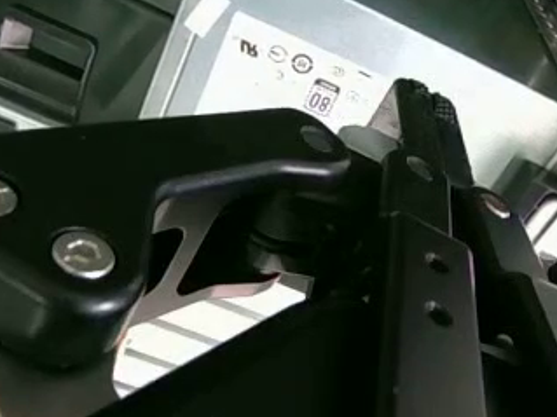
Query: Judging from the image, how far is the spot at pixel (x=390, y=109) from the spot at pixel (x=388, y=56)?
[a] 13.6 cm [b] 6.6 cm
Result: b
Query: Judging from the image, how far is the spot at pixel (x=46, y=273) from the spot at pixel (x=75, y=395)?
[a] 6.2 cm [b] 1.3 cm [c] 2.9 cm
Result: b
Query: Judging from the image, how far is the spot at pixel (x=215, y=116) from the spot at pixel (x=432, y=159)?
[a] 7.7 cm [b] 4.2 cm
Result: b
Query: How far is the spot at pixel (x=390, y=109) from where the picture was taken?
[a] 15.0 cm [b] 27.7 cm
Result: a
Query: Distance from camera to the spot at pixel (x=215, y=116): does it exceed 7 cm?
[a] Yes [b] No
Result: a
Query: Which is closest to the camera between the spot at pixel (x=283, y=171) and the spot at pixel (x=75, y=395)?
[a] the spot at pixel (x=75, y=395) [b] the spot at pixel (x=283, y=171)
Result: a
